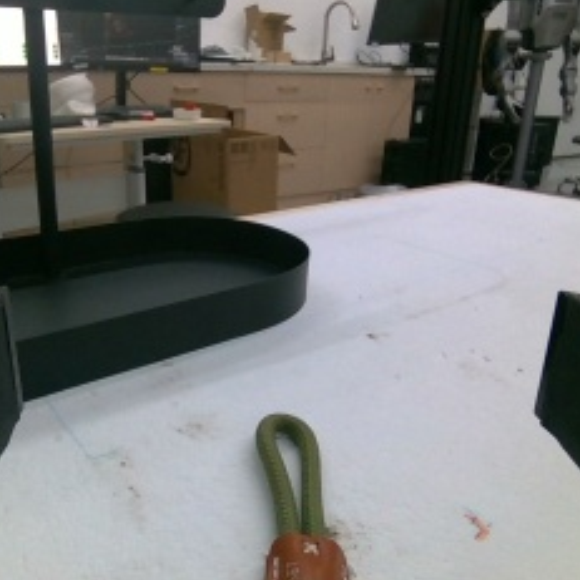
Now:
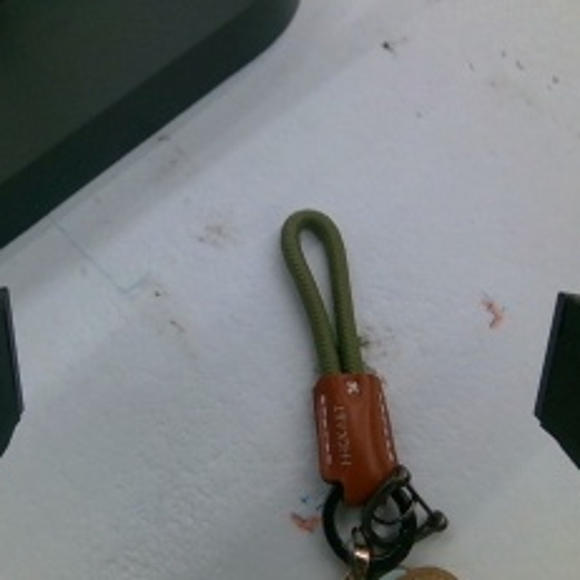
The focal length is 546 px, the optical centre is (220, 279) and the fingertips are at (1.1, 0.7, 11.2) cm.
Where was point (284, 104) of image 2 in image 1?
[279, 357]
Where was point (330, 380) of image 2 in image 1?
[286, 540]
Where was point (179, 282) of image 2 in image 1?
[148, 458]
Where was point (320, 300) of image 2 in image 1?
[288, 482]
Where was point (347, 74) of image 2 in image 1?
[336, 347]
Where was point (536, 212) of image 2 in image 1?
[513, 450]
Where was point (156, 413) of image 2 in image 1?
[80, 566]
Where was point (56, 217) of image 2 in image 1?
[51, 399]
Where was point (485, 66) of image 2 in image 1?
[457, 356]
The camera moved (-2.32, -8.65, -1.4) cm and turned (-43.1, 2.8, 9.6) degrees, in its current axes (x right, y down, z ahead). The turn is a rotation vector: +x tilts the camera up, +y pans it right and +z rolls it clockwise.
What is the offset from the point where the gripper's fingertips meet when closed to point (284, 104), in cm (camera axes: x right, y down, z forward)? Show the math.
In image 1: (279, 357)
Lens distortion: small
Corrected for the turn = (279, 357) rotated by (43.1, -2.8, -9.6) degrees = (234, -112)
Disparity in y = -112 − 104 = -216 px
Pixels from centre = -112 − 279 = -391 px
Depth = (focal length × move down − pixels from centre × move ahead) ÷ disparity = (546 × (-8.65) − (-391) × (-1.4)) ÷ (-216) = (-4722.9 − 547.4) ÷ (-216) = -5270.3 ÷ (-216) = 24.4 cm
Right of the camera = (x − centre x) × depth ÷ focal length = (284 − 220) × 24.4 ÷ 546 = 2.9 cm
Down from the camera = (y − centre y) × depth ÷ focal length = (104 − 279) × 24.4 ÷ 546 = -7.8 cm
Offset = (right, down, depth) − fingertips = (2.9, -7.8, 24.4) − (1.1, 0.7, 11.2) = (1.8, -8.5, 13.2) cm
Between the fingers? no
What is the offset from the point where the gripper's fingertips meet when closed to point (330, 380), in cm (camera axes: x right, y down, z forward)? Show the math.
In image 1: (286, 540)
Lens distortion: small
Corrected for the turn = (286, 540) rotated by (43.1, -2.8, -9.6) degrees = (261, 96)
Disparity in y = 96 − 380 = -284 px
Pixels from centre = 96 − 279 = -183 px
Depth = (focal length × move down − pixels from centre × move ahead) ÷ disparity = (546 × (-8.65) − (-183) × (-1.4)) ÷ (-284) = (-4722.9 − 256.2) ÷ (-284) = -4979.1 ÷ (-284) = 17.5 cm
Right of the camera = (x − centre x) × depth ÷ focal length = (330 − 220) × 17.5 ÷ 546 = 3.5 cm
Down from the camera = (y − centre y) × depth ÷ focal length = (380 − 279) × 17.5 ÷ 546 = 3.2 cm
Offset = (right, down, depth) − fingertips = (3.5, 3.2, 17.5) − (1.1, 0.7, 11.2) = (2.4, 2.5, 6.3) cm
Between the fingers? no
